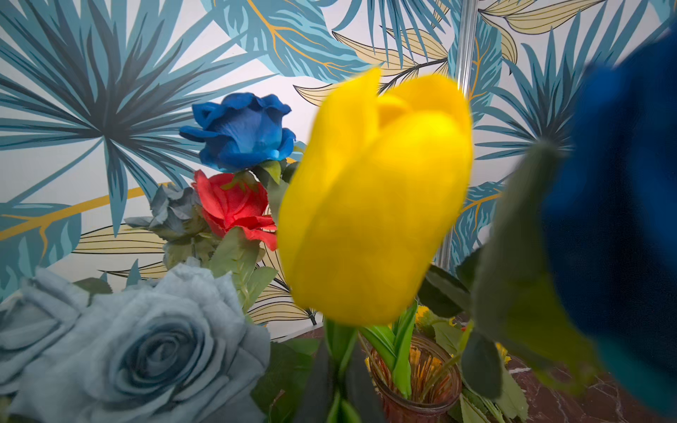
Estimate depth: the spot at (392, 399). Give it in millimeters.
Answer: Approximately 236 mm.
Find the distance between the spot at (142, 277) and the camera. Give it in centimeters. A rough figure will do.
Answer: Approximately 46 cm.
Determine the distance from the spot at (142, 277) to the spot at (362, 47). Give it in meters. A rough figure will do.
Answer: Approximately 0.70 m.
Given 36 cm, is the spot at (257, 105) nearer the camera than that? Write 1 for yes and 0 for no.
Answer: 1
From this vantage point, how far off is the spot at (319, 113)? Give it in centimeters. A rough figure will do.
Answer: Approximately 6 cm.
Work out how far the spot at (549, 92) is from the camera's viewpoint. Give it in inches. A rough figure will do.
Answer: Approximately 24 in.
